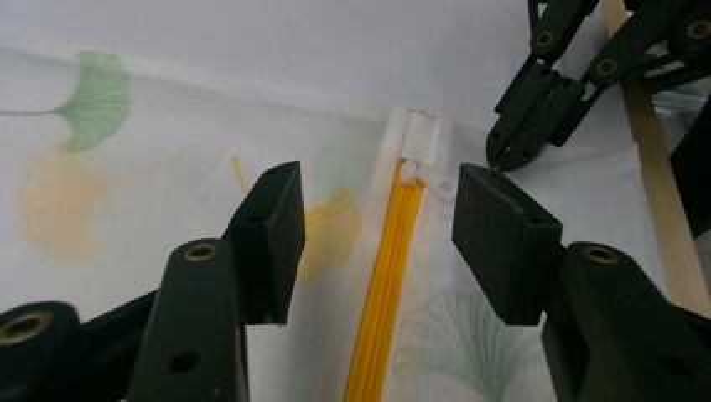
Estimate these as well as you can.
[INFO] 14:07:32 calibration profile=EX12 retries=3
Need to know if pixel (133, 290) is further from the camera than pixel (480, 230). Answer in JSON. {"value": true}
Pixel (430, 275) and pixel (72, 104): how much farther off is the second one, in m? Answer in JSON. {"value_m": 0.036}
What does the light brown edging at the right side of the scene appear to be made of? It appears to be wood.
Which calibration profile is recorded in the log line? EX12
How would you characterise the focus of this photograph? The image is somewhat soft, with little fine detail visible.
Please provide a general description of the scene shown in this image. A translucent white pouch or sheet printed with green and yellow fan-shaped leaves lies on a pale surface, with a yellow-orange zipper strip running along it. Two black gripper fingers frame the strip from the lower left and right. Another dark jointed mechanism reaches in from the upper right, near a light brown edge.
